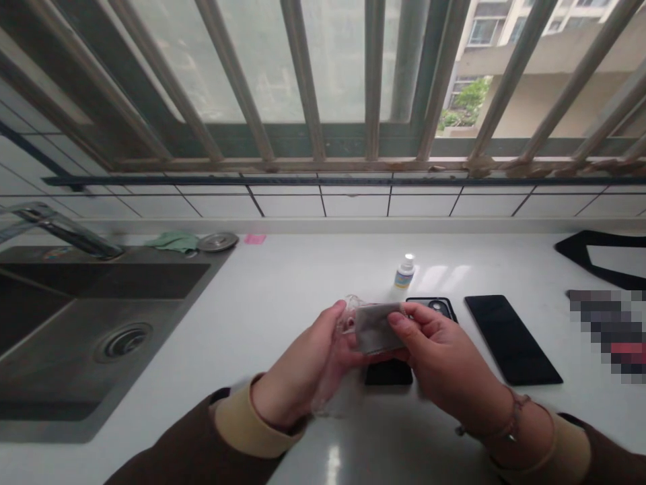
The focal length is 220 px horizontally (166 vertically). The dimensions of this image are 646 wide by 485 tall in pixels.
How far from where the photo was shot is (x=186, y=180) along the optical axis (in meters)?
0.500

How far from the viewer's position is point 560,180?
1.172ft

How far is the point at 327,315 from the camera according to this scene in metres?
0.245

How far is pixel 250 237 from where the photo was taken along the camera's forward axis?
0.586 meters

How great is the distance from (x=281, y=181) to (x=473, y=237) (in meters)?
0.459

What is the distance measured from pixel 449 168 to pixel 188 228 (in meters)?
0.623

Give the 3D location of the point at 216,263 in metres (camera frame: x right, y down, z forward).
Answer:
(-0.223, 0.060, 0.516)

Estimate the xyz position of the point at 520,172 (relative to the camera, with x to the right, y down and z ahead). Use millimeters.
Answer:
(381, -181, 357)

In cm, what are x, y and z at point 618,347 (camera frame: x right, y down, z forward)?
(44.6, 21.4, 25.0)

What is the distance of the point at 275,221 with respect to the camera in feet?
1.820

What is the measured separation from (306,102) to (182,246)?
47.4cm

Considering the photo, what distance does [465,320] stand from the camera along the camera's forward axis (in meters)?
0.317

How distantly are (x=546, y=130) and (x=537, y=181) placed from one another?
120 mm

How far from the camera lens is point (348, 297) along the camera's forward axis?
275 mm

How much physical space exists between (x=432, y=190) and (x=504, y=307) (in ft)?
1.064

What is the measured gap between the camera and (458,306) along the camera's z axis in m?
0.336

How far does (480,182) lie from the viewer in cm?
38.7

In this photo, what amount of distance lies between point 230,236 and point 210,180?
0.171 m
